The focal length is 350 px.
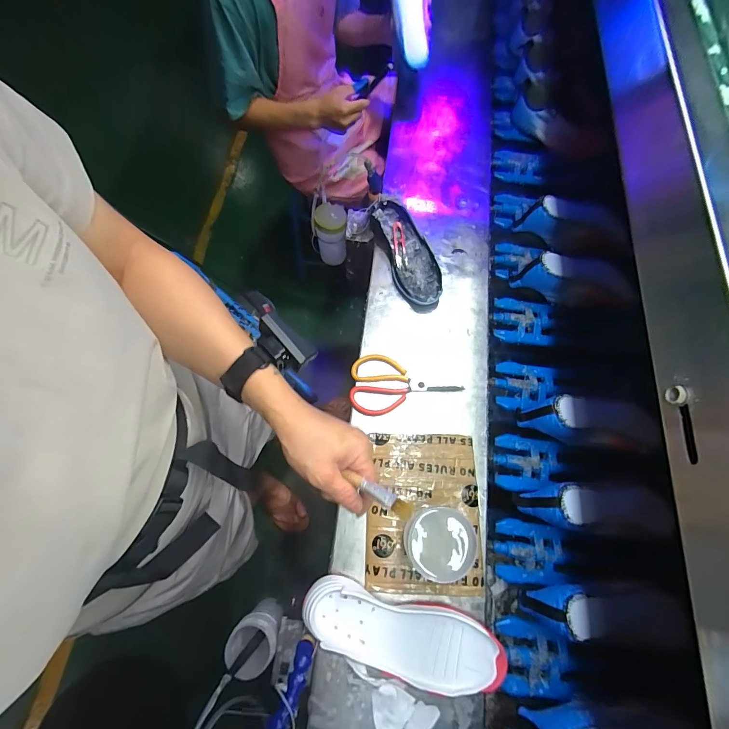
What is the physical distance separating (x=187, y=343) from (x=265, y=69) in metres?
0.788

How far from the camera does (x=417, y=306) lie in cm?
68.1

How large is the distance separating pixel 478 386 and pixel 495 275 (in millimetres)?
288

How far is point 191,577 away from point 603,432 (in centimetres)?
71.1

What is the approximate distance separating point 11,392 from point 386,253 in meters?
0.653

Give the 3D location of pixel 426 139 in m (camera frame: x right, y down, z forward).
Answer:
(0.147, -0.535, 0.822)

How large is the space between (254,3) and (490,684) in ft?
3.954

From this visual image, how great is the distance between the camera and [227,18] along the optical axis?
0.674 m

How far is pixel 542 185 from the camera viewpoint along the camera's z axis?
835 mm

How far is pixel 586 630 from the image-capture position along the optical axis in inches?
18.56

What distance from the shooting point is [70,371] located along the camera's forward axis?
0.217 meters

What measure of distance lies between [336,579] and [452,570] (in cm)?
16.8

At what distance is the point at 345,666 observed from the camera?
492mm

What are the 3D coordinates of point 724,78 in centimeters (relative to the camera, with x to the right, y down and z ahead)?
(34.3, -27.2, 33.0)

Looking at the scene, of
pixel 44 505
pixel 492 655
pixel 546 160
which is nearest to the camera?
pixel 44 505

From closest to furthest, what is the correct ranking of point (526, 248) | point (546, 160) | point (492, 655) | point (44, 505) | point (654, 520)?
point (44, 505) → point (492, 655) → point (654, 520) → point (526, 248) → point (546, 160)

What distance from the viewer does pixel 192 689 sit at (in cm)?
111.5

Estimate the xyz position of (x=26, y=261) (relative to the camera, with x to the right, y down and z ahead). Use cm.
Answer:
(-19.9, -6.1, 20.4)

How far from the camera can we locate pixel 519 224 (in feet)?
2.509

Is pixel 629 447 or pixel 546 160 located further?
pixel 546 160

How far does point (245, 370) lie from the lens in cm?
35.3

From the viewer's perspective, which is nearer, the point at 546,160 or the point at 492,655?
the point at 492,655

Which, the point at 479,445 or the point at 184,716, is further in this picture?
the point at 184,716
